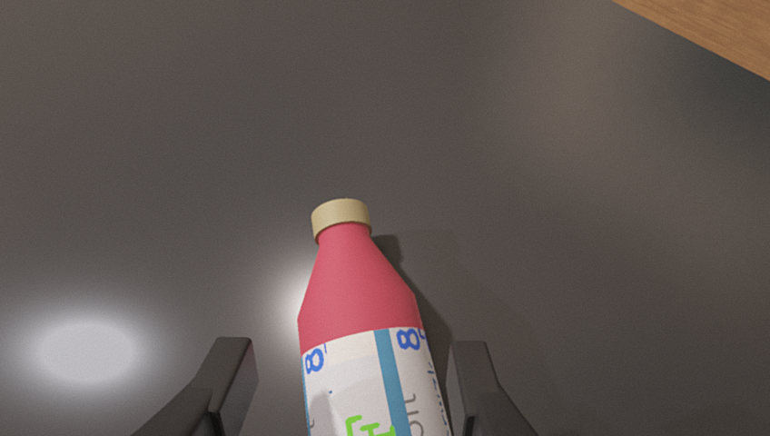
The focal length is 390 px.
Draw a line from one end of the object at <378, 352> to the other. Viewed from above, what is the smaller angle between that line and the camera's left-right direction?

78°

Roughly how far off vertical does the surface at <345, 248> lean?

65°

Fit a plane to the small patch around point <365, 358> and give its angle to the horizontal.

10°

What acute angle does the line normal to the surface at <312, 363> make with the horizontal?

51°

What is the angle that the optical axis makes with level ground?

61°

